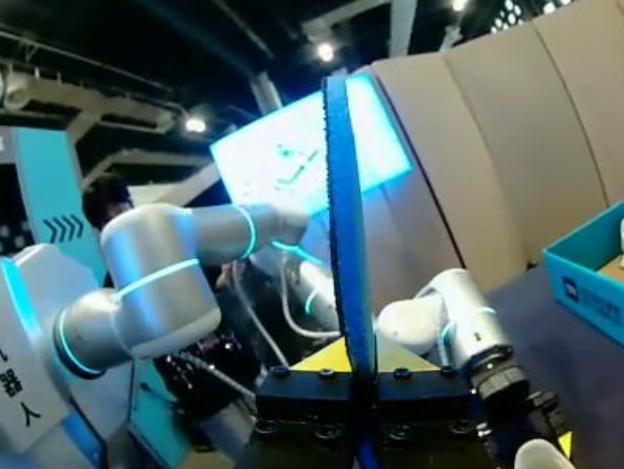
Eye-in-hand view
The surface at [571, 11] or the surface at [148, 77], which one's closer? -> The surface at [571, 11]
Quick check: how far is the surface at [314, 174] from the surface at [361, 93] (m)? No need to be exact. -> 0.5 m
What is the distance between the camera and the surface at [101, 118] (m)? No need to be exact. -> 4.2 m
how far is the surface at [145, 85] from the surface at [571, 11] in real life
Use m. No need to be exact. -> 5.3 m
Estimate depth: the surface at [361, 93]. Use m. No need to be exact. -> 1.8 m
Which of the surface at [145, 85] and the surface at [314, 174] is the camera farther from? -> The surface at [145, 85]
